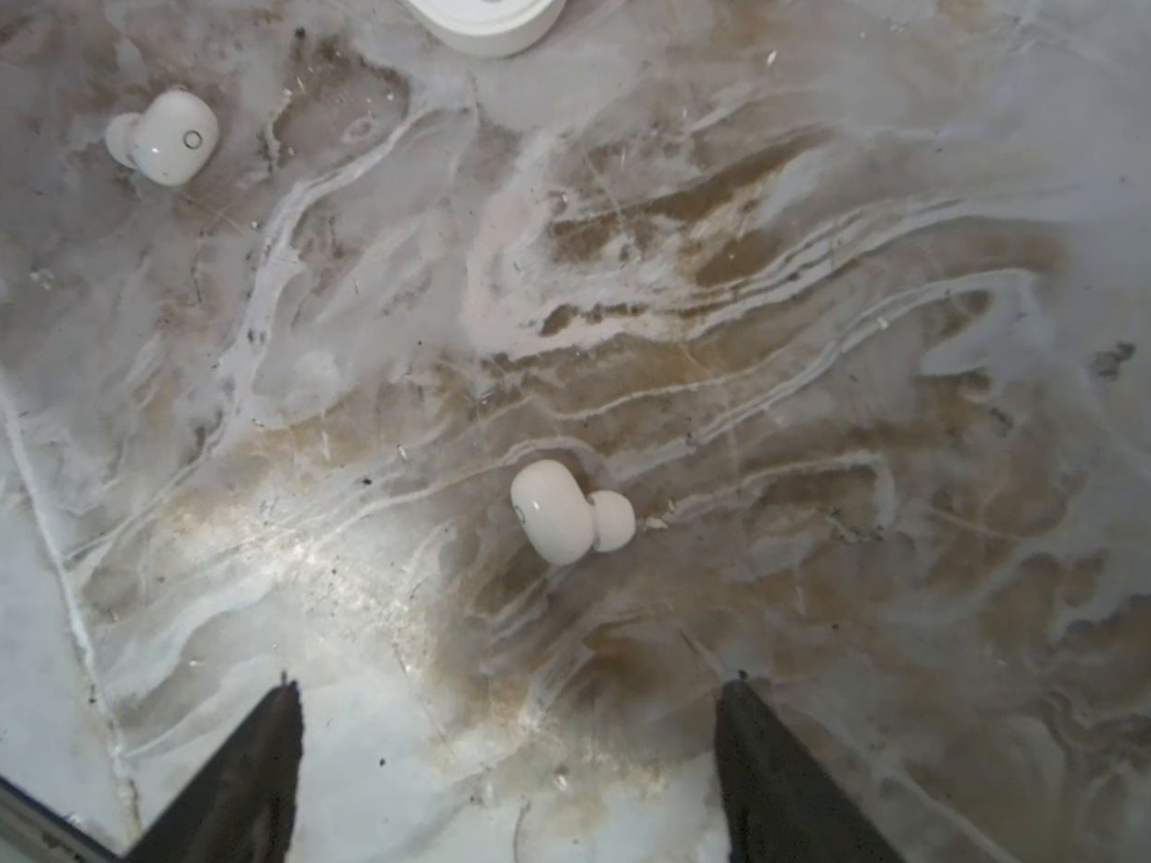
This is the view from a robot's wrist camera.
Question: In a per-half count of items, which half's total, right or left, does the earbud at pixel (159, 140) add to?
Answer: left

Question: If arms enter from the left and right edges of the photo and the nearer arm always does the grasp, should the right arm take the earbud at pixel (159, 140)?
Answer: no

